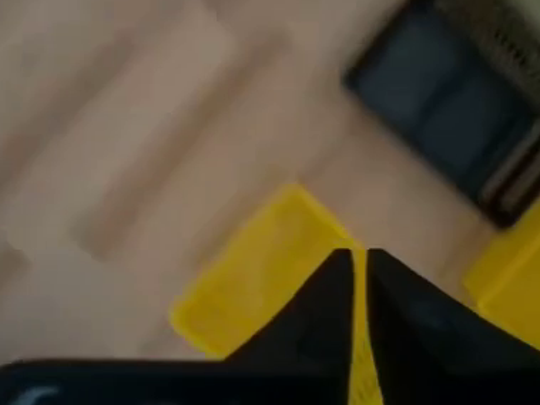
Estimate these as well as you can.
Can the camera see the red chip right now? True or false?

false

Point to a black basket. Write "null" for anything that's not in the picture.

column 473, row 84

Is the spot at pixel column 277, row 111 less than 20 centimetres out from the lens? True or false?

false

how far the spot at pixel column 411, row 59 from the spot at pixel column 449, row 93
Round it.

4 centimetres

